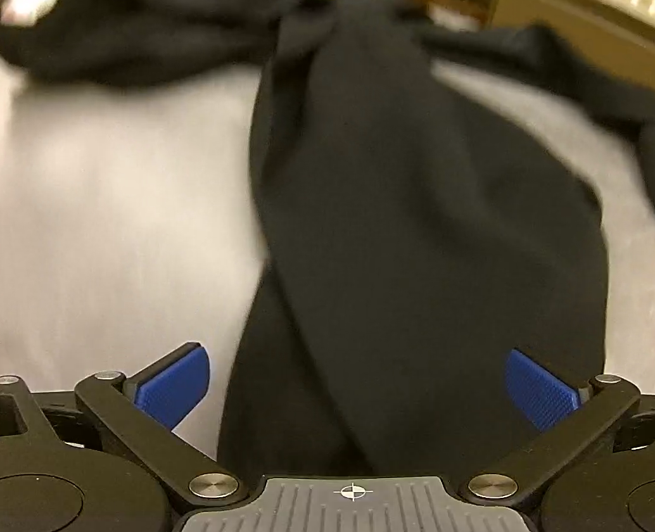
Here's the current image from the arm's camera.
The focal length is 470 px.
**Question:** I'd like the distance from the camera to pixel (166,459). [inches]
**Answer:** 2.6in

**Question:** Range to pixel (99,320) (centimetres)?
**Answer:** 21.5cm

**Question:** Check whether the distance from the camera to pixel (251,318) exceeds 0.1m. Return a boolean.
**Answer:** true

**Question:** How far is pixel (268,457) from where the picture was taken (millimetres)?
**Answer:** 180mm

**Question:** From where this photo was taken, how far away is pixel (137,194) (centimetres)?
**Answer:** 27.7cm

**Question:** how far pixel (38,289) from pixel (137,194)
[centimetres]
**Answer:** 8.7cm

